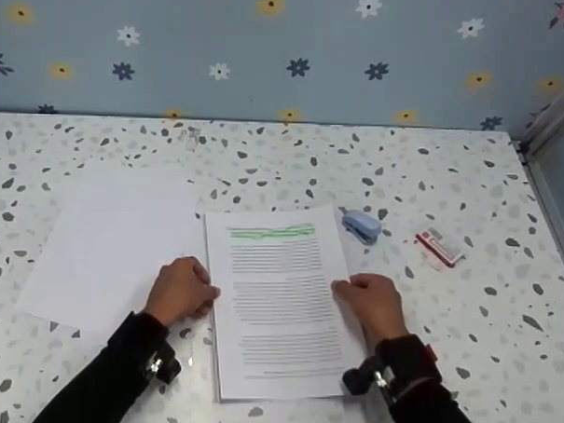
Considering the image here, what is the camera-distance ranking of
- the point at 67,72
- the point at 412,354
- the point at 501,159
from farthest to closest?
the point at 501,159, the point at 67,72, the point at 412,354

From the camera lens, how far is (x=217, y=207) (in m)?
0.81

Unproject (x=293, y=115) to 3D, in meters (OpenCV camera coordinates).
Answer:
(0.018, -0.178, 0.937)

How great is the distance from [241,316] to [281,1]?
18.51 inches

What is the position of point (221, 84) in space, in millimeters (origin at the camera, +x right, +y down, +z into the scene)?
(-106, -222, 852)

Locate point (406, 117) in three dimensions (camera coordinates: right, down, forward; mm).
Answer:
(222, -174, 977)

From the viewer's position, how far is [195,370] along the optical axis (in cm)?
66.9

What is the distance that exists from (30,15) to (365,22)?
0.52m

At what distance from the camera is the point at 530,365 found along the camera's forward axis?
2.575 ft

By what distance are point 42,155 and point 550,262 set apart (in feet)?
2.82

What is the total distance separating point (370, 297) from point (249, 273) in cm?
17.8

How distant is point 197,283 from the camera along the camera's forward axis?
2.232ft

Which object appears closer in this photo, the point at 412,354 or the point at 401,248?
the point at 412,354

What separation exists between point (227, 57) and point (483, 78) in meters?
0.43

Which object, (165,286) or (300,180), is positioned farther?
(300,180)

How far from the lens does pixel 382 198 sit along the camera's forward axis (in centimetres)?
89.8

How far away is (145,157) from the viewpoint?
2.770 feet

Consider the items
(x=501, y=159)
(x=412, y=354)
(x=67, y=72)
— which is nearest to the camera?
(x=412, y=354)

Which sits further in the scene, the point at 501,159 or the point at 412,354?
the point at 501,159

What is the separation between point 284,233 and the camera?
0.81 metres

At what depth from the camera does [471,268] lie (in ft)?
2.80

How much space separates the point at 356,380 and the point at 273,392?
110 mm

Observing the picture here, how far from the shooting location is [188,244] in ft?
2.52
